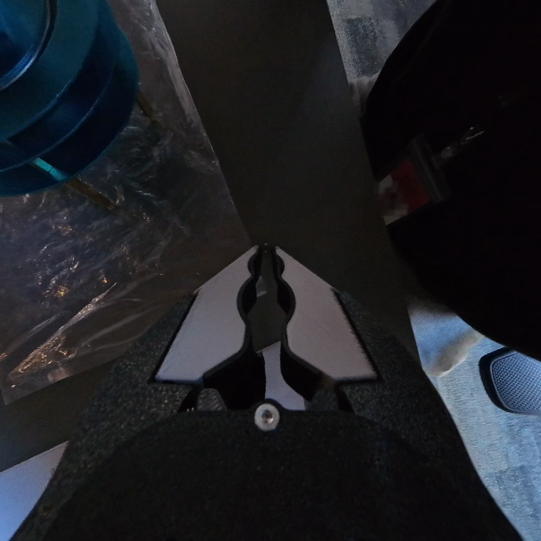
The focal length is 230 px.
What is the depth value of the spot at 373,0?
1.099 m
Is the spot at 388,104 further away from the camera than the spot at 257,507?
Yes
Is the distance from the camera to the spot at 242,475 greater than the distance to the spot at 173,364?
No
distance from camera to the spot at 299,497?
0.041 m
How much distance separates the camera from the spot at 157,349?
0.071 m
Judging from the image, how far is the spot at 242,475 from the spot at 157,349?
0.044 m
